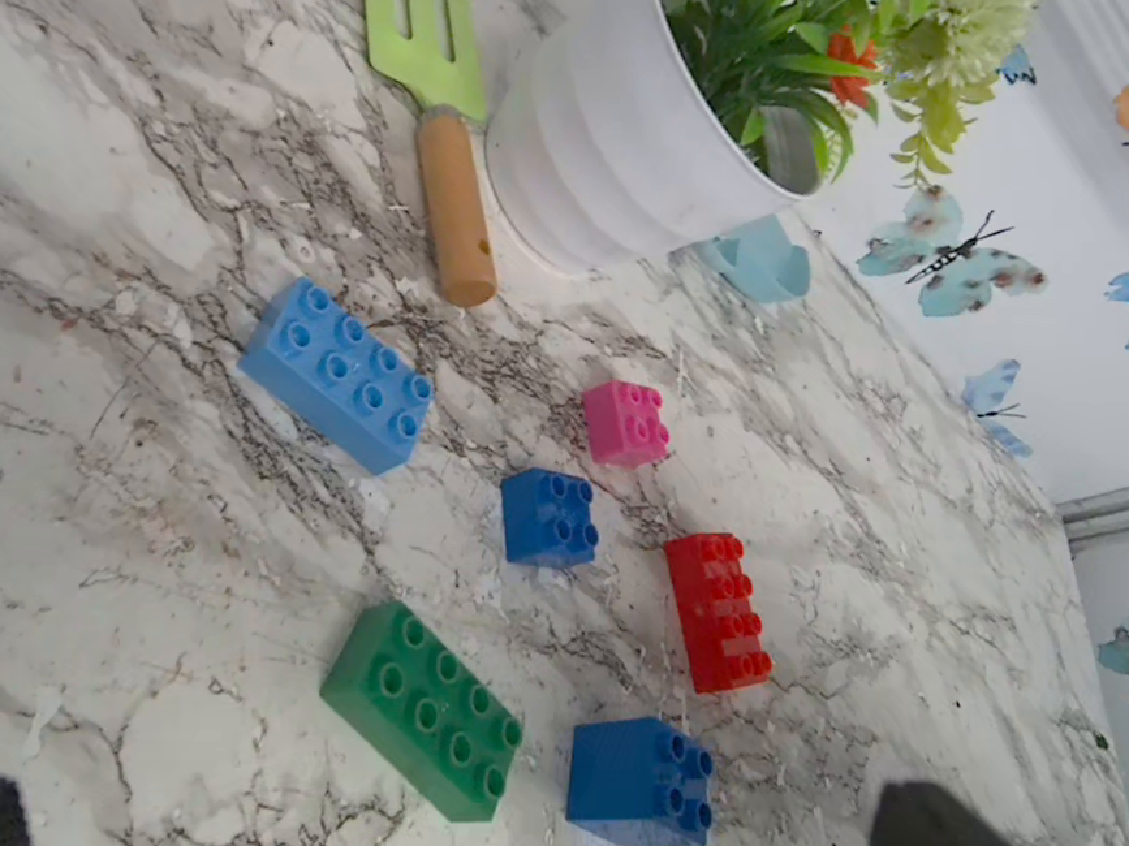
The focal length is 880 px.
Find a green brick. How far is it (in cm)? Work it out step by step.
Pixel: (406, 690)
Edge pixels: (349, 638), (504, 786)
Span in the image = √((504 - 349)² + (786 - 638)²) = 214 px
Real span ≈ 6.6 cm
Distance from the camera = focal length · real span / span in the image = 880 · 6.6 / 214 = 27.1 cm
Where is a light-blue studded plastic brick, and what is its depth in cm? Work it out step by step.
Pixel: (337, 376)
Edge pixels: (264, 315), (417, 439)
Span in the image = √((417 - 264)² + (439 - 315)²) = 197 px
Real span ≈ 6.6 cm
Distance from the camera = focal length · real span / span in the image = 880 · 6.6 / 197 = 29.5 cm
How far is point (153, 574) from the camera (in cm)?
24.9
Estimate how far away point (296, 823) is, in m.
0.251
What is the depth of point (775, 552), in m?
0.471
